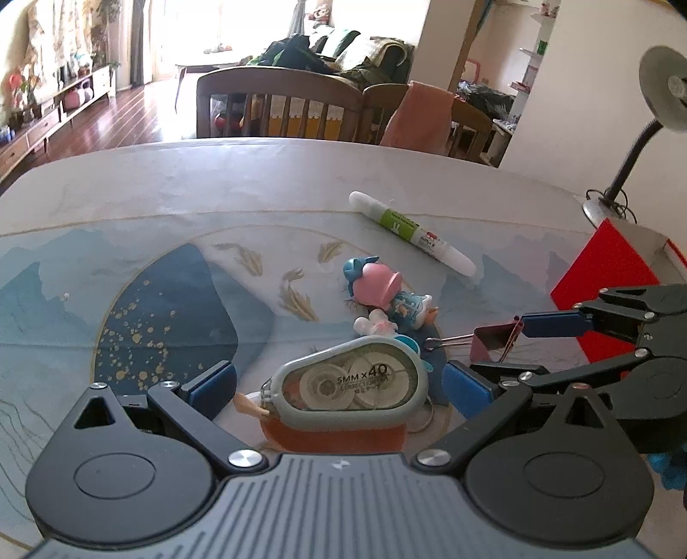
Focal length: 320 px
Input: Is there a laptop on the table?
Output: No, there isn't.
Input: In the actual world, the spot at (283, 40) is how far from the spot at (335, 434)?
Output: 2.28 m
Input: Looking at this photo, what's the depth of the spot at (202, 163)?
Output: 0.34 m
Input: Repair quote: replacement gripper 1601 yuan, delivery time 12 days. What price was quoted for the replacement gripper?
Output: The replacement gripper was quoted at 1601 yuan.
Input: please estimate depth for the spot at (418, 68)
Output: 1.57 m
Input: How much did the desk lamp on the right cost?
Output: I can't tell the lamp's price from this photo.
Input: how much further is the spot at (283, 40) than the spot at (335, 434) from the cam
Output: 1.50 m
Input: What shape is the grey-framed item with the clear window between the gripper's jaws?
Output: A rounded, elongated oval.
